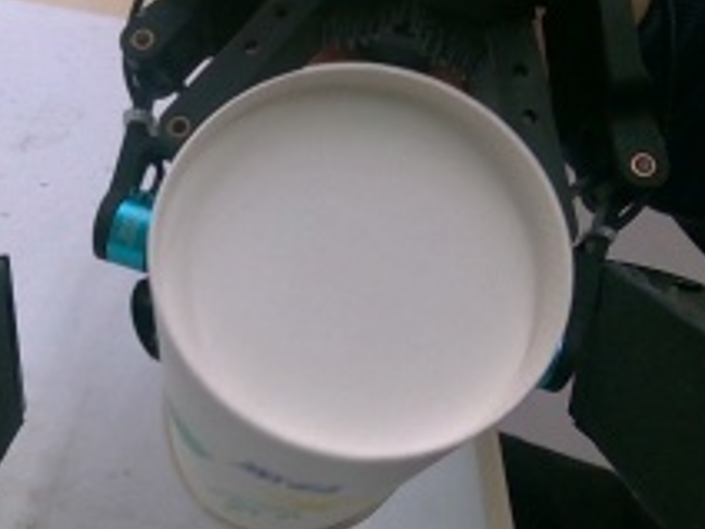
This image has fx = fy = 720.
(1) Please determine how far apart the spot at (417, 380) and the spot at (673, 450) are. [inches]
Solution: About 1.2 in
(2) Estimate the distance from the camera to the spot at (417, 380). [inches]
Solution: About 3.6 in
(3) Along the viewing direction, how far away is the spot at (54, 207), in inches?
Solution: About 12.4 in
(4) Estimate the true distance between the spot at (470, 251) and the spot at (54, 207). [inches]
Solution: About 10.5 in
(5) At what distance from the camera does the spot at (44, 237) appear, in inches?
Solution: About 11.8 in
